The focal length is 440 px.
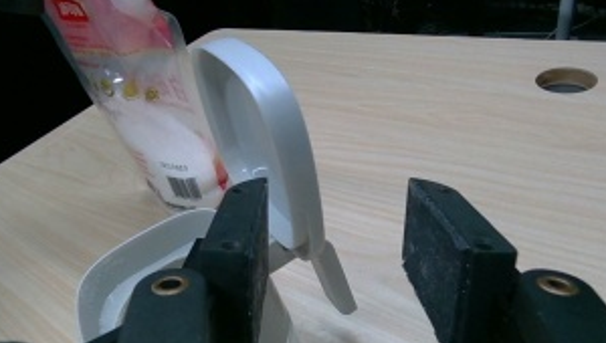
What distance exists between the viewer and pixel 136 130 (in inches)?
12.25

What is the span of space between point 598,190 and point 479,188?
2.96 inches

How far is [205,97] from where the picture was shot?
18.8 cm

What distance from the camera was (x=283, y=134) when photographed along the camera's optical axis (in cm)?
12.8

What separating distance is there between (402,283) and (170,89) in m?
0.196

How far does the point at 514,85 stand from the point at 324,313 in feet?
0.956

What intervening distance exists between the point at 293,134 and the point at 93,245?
0.305m

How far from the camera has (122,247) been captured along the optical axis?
0.643 feet

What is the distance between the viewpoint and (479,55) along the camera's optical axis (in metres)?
0.476

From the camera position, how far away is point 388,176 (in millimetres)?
354

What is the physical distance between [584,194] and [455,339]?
0.273 metres

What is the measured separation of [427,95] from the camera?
43.7 centimetres

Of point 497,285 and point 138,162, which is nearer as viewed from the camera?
point 497,285

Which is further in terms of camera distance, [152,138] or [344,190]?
[344,190]

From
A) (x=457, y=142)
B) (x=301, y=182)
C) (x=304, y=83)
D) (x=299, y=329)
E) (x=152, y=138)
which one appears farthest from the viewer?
(x=304, y=83)

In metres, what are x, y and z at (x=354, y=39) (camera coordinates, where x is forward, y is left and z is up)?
(0.582, -0.067, 0.174)

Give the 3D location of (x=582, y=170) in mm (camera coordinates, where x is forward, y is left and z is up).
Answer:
(313, -200, 1)

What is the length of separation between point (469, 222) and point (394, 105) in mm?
367

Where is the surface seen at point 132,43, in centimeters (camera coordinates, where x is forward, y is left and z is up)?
(27.8, 10.8, 8.1)

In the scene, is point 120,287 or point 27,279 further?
point 27,279

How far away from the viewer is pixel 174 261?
202 millimetres

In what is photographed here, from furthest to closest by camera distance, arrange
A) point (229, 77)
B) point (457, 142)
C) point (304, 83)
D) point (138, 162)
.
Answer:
point (304, 83), point (457, 142), point (138, 162), point (229, 77)

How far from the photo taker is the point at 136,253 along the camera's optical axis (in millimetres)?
199
